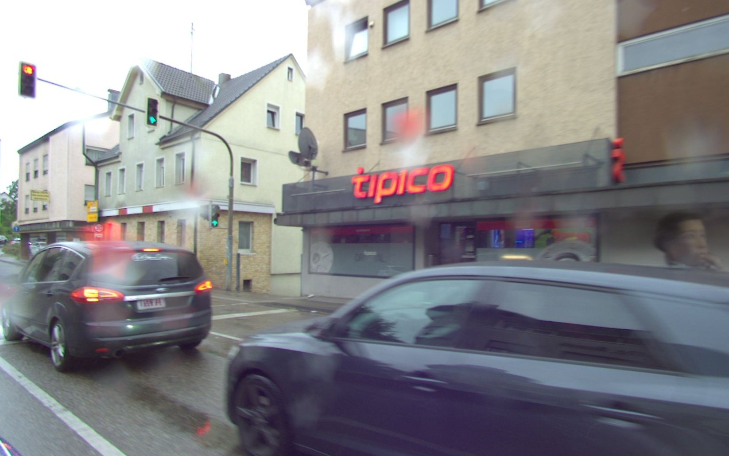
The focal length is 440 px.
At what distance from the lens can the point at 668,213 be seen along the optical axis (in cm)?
817

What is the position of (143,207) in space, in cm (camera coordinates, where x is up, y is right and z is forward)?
(101, -1120, 2233)

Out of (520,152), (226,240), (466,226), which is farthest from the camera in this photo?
(226,240)

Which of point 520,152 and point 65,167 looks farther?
point 65,167

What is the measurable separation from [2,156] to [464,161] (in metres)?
95.5

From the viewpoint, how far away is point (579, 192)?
8073 mm

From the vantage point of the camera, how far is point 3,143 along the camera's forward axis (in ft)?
257

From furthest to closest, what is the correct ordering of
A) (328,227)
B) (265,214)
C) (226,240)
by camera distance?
(265,214) → (226,240) → (328,227)

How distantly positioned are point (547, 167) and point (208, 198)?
46.9 feet

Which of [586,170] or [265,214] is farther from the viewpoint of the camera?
[265,214]

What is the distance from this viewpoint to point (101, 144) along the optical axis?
31.8 metres

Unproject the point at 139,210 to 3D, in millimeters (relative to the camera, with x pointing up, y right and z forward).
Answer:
(854, -11291, 22104)

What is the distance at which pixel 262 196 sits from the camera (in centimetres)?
2099

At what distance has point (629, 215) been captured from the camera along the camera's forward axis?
857 centimetres

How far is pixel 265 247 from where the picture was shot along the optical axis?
835 inches

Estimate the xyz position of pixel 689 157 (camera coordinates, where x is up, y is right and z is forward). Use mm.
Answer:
(1237, 5847, 8020)

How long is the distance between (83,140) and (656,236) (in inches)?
1350

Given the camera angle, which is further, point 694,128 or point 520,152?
point 520,152

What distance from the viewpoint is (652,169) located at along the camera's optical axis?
845cm

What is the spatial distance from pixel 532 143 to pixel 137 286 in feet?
27.0

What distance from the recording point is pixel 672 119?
8.25 meters

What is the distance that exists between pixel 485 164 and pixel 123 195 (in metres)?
21.8

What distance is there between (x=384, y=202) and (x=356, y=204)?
93cm
